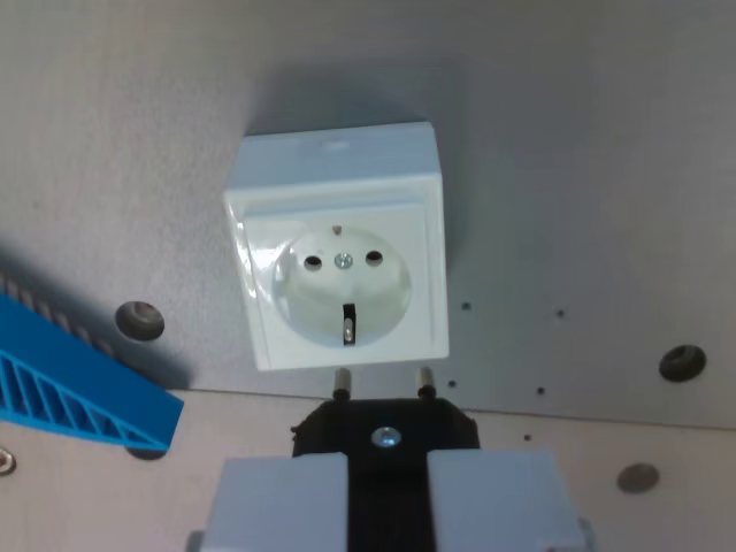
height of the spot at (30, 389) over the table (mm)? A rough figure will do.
32
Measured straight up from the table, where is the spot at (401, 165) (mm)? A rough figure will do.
37
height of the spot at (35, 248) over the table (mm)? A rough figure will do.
0
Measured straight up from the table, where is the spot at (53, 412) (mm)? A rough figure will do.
33
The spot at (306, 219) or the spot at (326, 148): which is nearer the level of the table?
spot at (326, 148)
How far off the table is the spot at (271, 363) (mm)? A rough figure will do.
50
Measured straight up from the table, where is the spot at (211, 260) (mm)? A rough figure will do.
0
